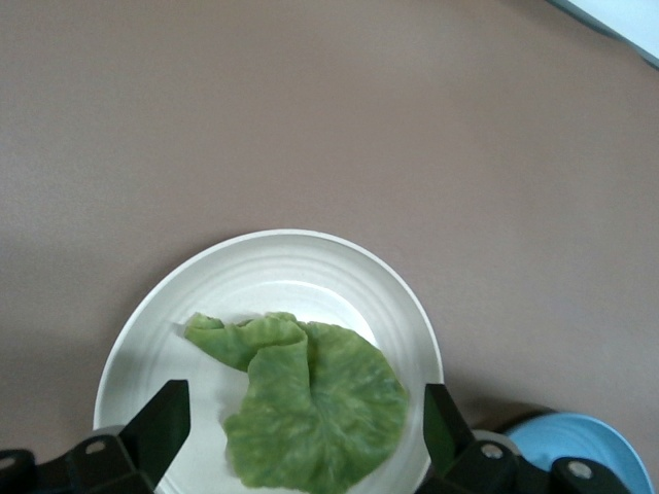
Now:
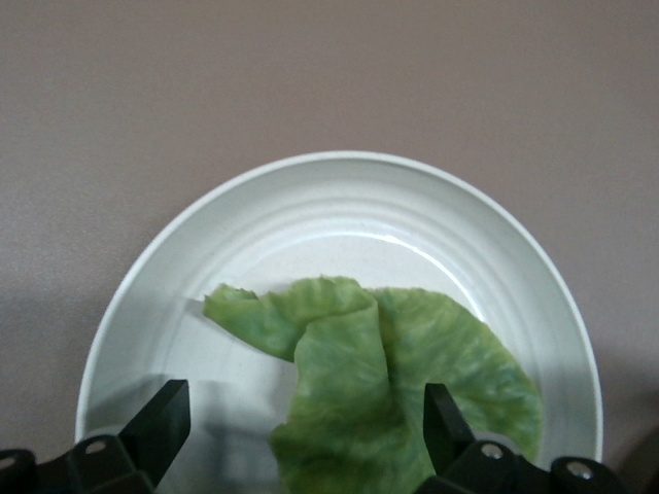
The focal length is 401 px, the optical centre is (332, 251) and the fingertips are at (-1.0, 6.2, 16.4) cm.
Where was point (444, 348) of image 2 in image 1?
[349, 366]
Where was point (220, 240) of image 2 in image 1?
[199, 282]
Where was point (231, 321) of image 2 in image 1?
[204, 343]
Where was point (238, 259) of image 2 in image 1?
[210, 295]
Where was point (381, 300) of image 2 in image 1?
[310, 331]
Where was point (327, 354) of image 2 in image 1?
[270, 370]
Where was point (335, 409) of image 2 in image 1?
[271, 405]
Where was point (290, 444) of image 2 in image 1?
[238, 427]
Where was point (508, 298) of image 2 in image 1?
[396, 334]
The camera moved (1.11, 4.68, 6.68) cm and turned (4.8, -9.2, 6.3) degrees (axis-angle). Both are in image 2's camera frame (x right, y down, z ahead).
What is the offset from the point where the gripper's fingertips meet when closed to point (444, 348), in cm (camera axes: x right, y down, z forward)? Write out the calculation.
In image 1: (349, 366)
Lens distortion: small
With the camera's turn undone = (349, 366) rotated by (-4.8, 9.2, -6.3) degrees = (431, 400)
Parallax in y = 400 − 348 = 52 px
Pixels from centre = 400 − 251 = 149 px
Depth = (focal length × move down − pixels from centre × move ahead) / parallax = (401 × 4.68 − 149 × 6.68) / 52 = (1876.68 − 995.32) / 52 = 881.36 / 52 = 16.9 cm
Right of the camera = (x − centre x) × depth / focal length = (444 − 332) × 16.9 / 401 = 4.7 cm
Down from the camera = (y − centre y) × depth / focal length = (348 − 251) × 16.9 / 401 = 4.1 cm
Offset = (right, down, depth) − fingertips = (4.7, 4.1, 16.9) − (-1.0, 6.2, 16.4) = (5.7, -2.1, 0.5) cm
Between the fingers? no
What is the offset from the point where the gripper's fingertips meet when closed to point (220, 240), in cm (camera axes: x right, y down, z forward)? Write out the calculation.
In image 1: (199, 282)
Lens distortion: small
With the camera's turn undone = (199, 282) rotated by (-4.8, 9.2, -6.3) degrees = (272, 325)
Parallax in y = 325 − 240 = 85 px
Pixels from centre = 325 − 251 = 74 px
Depth = (focal length × move down − pixels from centre × move ahead) / parallax = (401 × 4.68 − 74 × 6.68) / 85 = (1876.68 − 494.32) / 85 = 1382.36 / 85 = 16.3 cm
Right of the camera = (x − centre x) × depth / focal length = (220 − 332) × 16.3 / 401 = -4.6 cm
Down from the camera = (y − centre y) × depth / focal length = (240 − 251) × 16.3 / 401 = -0.4 cm
Offset = (right, down, depth) − fingertips = (-4.6, -0.4, 16.3) − (-1.0, 6.2, 16.4) = (-3.6, -6.6, -0.1) cm
Between the fingers? no
